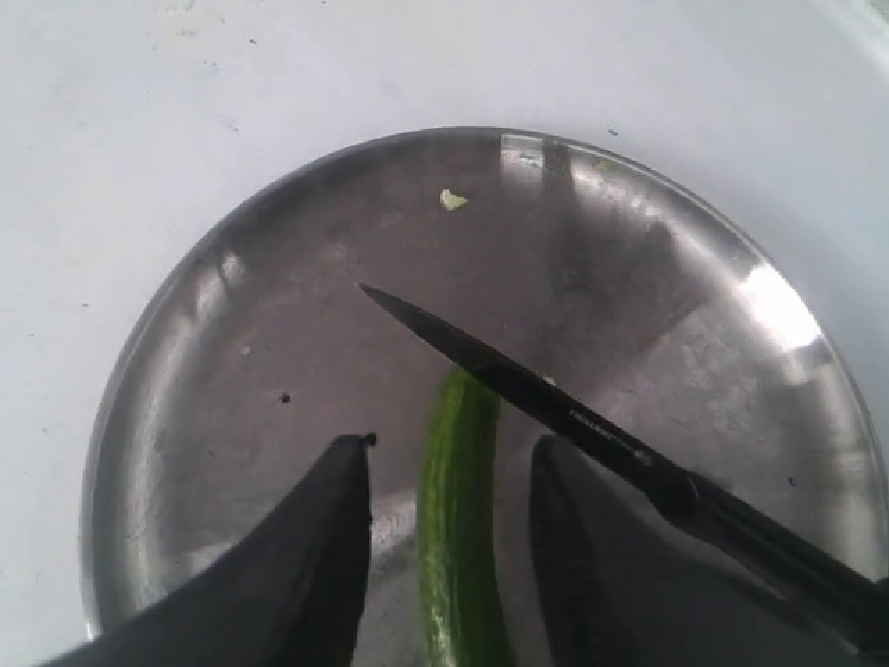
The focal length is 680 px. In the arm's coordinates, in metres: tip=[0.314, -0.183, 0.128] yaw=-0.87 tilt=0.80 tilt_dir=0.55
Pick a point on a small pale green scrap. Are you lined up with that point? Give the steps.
Small pale green scrap: pixel (452, 202)
Spot straight below the gripper: (394, 545)
Gap right in the image ≈ 0.019 m
Gap up in the image ≈ 0.131 m
Image right, in the arm's axes = (cos(yaw), sin(yaw)) = (cos(-0.87), sin(-0.87)) = (0.645, -0.764)
Image up, in the arm's axes = (-sin(yaw), cos(yaw)) = (0.764, 0.645)
Move = gap right × image right + gap up × image up = 0.019 × (0.645, -0.764) + 0.131 × (0.764, 0.645) = (0.112, 0.070) m
Goal = tip + move = (0.314, -0.183) + (0.112, 0.070) = (0.426, -0.113) m
Distance to move = √(0.112² + 0.070²) = 0.132 m
Lined up (within 0.02 m)? 0.132 ≥ 0.02, so no
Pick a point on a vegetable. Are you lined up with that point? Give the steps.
Vegetable: pixel (459, 544)
Spot straight below the gripper: (394, 545)
Gap right in the image ≈ 0.017 m
Gap up in the image ≈ -0.001 m
Image right, in the arm's axes = (cos(yaw), sin(yaw)) = (cos(-0.87), sin(-0.87)) = (0.645, -0.764)
Image up, in the arm's axes = (-sin(yaw), cos(yaw)) = (0.764, 0.645)
Move = gap right × image right + gap up × image up = 0.017 × (0.645, -0.764) + (-0.001) × (0.764, 0.645) = (0.010, -0.014) m
Goal = tip + move = (0.314, -0.183) + (0.010, -0.014) = (0.324, -0.197) m
Distance to move = √(0.010² + (-0.014)²) = 0.017 m
Lined up (within 0.02 m)? 0.017 < 0.02, so yes
